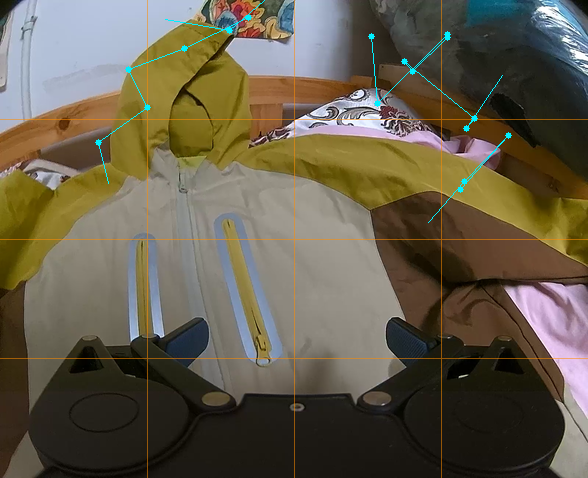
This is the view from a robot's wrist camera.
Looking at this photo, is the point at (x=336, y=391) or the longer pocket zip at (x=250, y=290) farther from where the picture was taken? The longer pocket zip at (x=250, y=290).
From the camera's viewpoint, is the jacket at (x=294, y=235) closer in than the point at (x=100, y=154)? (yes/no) Yes.
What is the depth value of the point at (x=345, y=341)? 224 mm.
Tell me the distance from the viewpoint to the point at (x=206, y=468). 37 mm.
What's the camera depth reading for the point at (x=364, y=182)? 304 mm.
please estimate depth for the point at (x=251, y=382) 190 mm.
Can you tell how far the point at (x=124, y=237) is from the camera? 254 mm.
